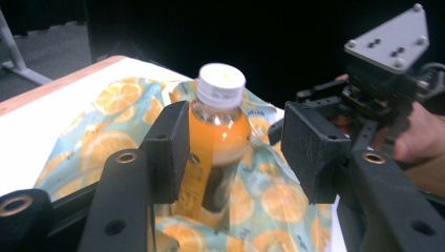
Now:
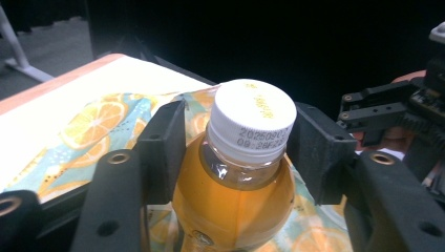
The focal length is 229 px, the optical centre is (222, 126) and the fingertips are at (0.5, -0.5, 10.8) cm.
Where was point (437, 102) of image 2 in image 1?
[359, 95]
